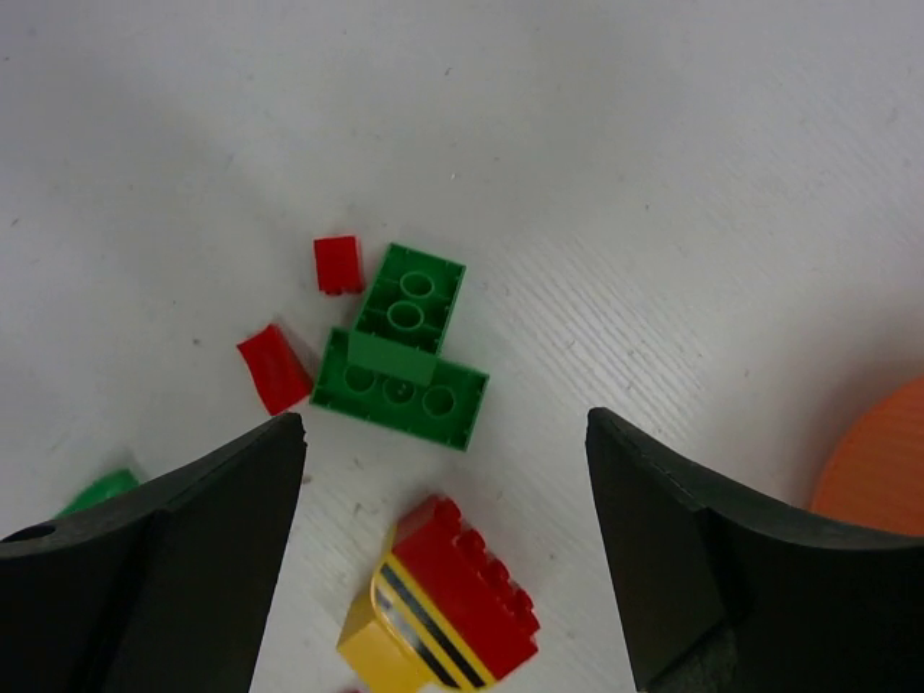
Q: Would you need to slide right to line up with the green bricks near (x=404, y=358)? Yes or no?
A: No.
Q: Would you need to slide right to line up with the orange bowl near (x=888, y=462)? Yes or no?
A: Yes.
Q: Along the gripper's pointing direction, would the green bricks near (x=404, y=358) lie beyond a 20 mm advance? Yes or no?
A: Yes.
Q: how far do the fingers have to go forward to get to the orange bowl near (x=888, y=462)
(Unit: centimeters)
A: About 1.4 cm.
